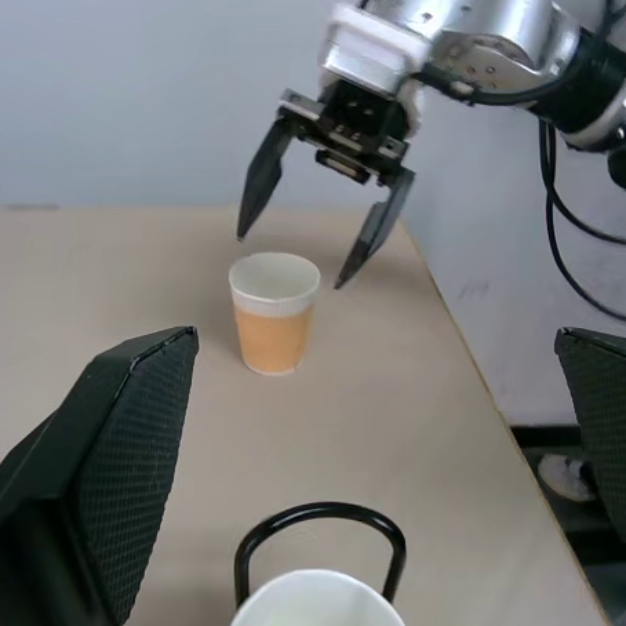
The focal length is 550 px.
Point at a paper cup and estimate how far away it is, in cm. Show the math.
Location: (284, 297)
Edge pixels: (274, 253), (274, 374)
Size in the image = 374 - 253 = 121 px
Physical size ≈ 10.0 cm
Depth = focal length · physical size / size in the image = 550 · 10.0 / 121 = 45.5 cm
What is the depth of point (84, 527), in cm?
6.2
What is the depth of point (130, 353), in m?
0.08
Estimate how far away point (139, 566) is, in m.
0.08
